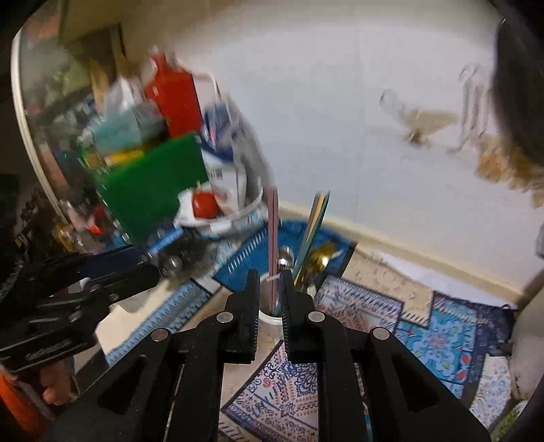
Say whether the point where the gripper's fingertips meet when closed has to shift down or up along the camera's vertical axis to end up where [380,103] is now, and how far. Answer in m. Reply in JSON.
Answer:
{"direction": "up", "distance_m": 0.236}

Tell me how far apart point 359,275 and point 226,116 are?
414 mm

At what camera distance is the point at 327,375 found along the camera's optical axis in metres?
0.049

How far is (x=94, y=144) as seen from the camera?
438mm

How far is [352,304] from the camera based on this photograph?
35.1 centimetres

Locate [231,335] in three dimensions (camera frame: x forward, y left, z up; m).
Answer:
(0.074, 0.013, -0.044)

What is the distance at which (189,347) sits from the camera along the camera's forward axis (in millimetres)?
65

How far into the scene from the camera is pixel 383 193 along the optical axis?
1.189 ft

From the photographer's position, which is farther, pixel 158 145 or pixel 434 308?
pixel 158 145

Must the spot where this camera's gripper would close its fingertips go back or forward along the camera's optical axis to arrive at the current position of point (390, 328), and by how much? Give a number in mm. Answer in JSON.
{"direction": "forward", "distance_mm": 164}

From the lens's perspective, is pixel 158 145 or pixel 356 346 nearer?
pixel 356 346

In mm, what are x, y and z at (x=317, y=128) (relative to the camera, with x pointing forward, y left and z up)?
(371, -101, 189)

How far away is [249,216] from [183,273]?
21.9 cm

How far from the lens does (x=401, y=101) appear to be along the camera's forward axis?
239mm

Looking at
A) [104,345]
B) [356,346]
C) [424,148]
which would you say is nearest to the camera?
[356,346]

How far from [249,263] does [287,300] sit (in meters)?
0.387

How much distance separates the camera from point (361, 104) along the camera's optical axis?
288mm

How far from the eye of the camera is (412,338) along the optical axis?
0.864ft

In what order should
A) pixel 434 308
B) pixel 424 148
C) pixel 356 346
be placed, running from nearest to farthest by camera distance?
pixel 356 346 < pixel 424 148 < pixel 434 308

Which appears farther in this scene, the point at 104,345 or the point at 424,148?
the point at 104,345

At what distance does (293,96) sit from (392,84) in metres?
0.192

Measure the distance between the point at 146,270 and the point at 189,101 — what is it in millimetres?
520

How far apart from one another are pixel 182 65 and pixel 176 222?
46.1cm

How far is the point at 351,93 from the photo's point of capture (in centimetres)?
28.5

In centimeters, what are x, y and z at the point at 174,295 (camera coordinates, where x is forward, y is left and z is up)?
(43.1, 20.9, -16.2)

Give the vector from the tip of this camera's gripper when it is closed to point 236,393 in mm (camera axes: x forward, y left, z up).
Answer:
(128, 49, -236)

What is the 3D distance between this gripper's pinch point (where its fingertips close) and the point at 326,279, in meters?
0.313
